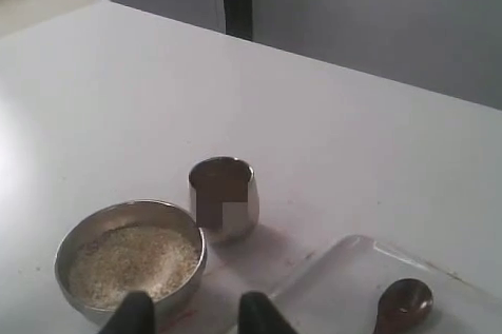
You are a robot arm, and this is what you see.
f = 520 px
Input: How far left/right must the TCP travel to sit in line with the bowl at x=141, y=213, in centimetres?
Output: left 4.6 centimeters
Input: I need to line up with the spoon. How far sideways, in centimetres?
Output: right 19.6 centimeters
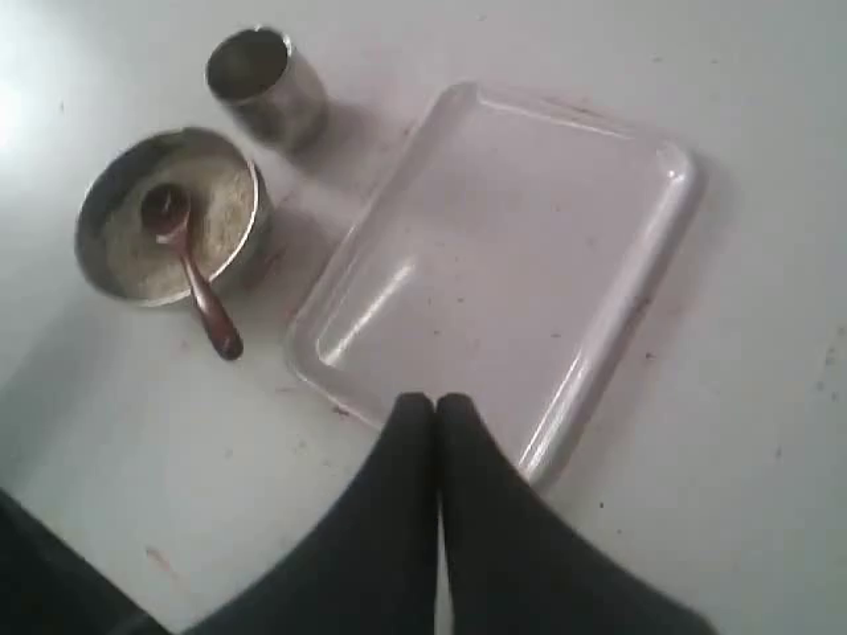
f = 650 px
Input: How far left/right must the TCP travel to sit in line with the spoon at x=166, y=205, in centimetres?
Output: left 18.1 centimeters
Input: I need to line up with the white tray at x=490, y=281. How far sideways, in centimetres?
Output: right 5.1 centimeters
